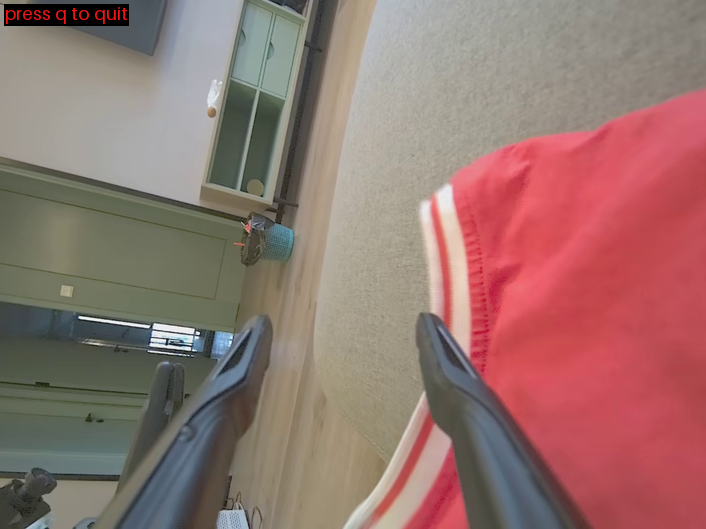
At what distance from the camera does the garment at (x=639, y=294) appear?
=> about 10.4 cm
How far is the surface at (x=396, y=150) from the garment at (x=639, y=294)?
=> about 16.3 cm
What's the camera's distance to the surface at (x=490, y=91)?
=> about 16.9 cm
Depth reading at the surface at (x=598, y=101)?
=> about 12.2 cm
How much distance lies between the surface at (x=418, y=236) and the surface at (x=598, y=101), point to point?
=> about 9.9 cm
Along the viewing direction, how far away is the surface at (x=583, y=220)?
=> about 12.0 cm
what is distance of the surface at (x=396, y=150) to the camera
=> about 23.6 cm
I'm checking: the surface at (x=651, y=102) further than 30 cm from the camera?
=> no
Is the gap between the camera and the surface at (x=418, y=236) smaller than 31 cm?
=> yes
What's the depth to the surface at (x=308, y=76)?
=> about 188.6 cm
